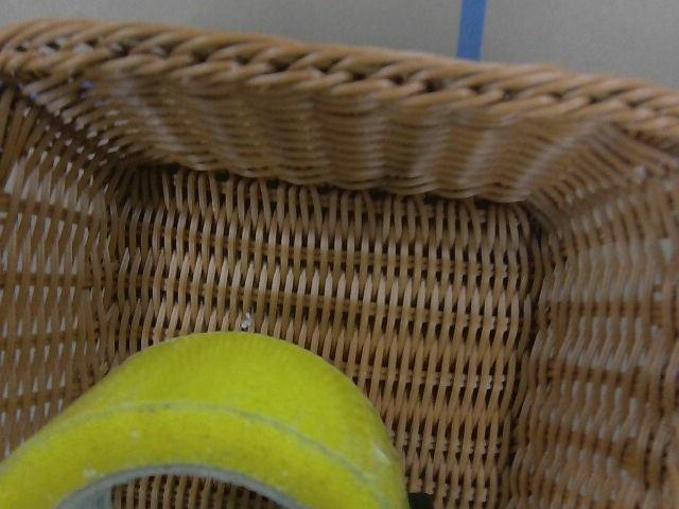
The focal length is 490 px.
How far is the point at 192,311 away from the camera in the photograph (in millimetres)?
208

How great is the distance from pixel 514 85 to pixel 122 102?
125mm

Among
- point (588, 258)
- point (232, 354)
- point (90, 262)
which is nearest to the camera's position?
point (232, 354)

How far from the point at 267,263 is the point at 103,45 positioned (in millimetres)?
97

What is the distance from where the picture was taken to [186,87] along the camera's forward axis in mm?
152

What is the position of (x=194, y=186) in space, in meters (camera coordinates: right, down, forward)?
(-0.061, -0.030, 0.207)

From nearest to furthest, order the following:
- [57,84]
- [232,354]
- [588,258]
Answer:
[232,354]
[57,84]
[588,258]

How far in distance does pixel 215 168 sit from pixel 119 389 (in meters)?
0.11

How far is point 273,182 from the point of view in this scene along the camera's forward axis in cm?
20.7

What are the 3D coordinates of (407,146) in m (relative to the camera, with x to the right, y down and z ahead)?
(0.023, -0.037, 0.167)

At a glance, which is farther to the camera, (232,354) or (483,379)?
(483,379)

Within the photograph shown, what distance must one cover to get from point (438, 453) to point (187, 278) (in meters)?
0.13

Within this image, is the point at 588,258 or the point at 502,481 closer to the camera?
the point at 588,258

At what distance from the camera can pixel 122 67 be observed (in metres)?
0.15

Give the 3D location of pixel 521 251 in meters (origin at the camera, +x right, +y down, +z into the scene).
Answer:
(0.074, -0.002, 0.201)

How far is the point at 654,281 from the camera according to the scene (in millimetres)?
153

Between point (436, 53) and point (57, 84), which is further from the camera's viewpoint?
point (436, 53)

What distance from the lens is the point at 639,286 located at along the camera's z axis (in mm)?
158

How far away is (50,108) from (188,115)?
0.05 m

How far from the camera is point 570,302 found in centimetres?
18.6

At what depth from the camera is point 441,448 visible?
0.20 metres

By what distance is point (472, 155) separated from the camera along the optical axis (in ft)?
0.55

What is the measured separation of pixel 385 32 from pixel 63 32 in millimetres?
123
